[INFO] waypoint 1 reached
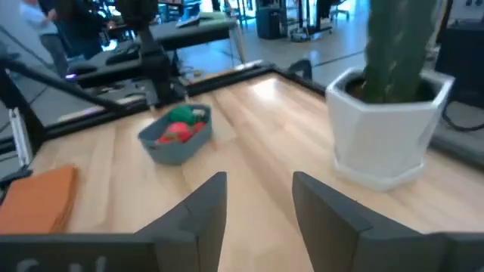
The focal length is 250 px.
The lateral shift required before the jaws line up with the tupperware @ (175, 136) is 14.0 centimeters to the left.
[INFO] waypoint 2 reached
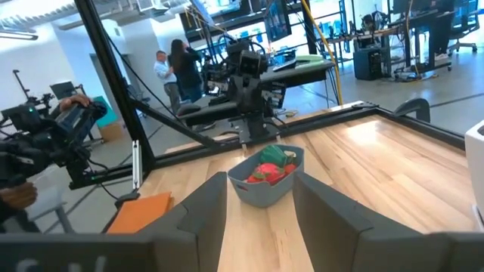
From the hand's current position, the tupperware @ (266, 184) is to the right.
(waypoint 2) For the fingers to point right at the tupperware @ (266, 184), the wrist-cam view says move down.
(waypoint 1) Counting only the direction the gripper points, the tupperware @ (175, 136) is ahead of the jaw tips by 36.4 centimeters.
